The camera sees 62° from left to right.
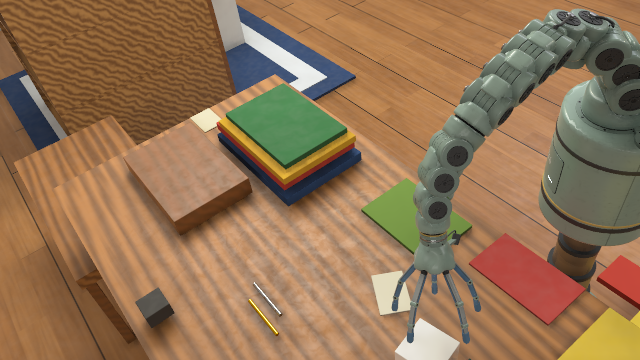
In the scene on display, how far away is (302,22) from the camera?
4.26 m

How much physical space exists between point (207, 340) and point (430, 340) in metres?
0.59

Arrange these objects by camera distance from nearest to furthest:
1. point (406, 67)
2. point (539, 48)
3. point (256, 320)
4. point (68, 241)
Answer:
point (539, 48) → point (256, 320) → point (68, 241) → point (406, 67)

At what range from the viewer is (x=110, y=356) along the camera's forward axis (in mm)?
2335

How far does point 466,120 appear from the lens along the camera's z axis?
1.03m

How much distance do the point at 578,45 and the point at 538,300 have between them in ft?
2.18

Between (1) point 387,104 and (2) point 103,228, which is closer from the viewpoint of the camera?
(2) point 103,228

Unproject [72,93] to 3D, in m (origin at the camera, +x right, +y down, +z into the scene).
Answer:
(-1.320, -0.461, 2.824)

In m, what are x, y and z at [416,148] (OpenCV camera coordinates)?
(0.558, -0.182, 3.059)

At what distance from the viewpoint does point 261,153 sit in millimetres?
1770

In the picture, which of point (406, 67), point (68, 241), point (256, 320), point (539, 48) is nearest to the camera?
point (539, 48)

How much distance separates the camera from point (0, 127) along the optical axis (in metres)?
3.69

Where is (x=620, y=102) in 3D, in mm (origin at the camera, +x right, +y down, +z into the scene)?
(664, -171, 1169)

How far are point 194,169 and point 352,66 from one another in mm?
2164

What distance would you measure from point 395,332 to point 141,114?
2304 millimetres

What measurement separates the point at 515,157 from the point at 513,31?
1.34 m

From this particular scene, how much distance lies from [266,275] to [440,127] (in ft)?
6.32

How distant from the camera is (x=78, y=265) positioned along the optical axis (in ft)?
6.62

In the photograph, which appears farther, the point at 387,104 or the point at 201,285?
the point at 387,104

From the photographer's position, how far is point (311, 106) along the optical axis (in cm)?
188.6

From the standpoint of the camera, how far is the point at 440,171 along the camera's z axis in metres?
1.06

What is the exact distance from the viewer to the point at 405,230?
1.60 m

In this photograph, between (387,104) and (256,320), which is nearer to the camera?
(256,320)
